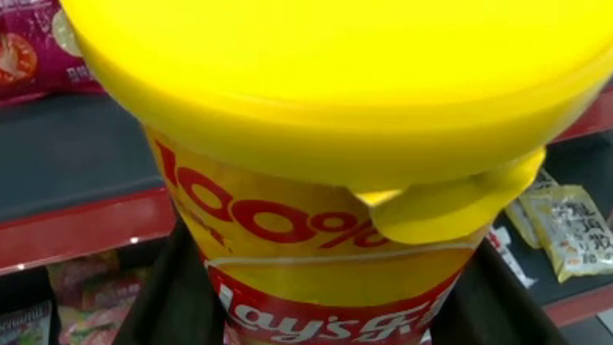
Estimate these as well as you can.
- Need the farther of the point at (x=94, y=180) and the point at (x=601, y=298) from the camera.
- The point at (x=601, y=298).
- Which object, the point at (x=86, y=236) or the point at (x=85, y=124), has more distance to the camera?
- The point at (x=85, y=124).
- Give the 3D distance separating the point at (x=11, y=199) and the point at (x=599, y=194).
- 943 mm.
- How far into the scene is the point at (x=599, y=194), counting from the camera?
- 941 mm.
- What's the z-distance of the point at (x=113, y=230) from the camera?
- 388 mm.
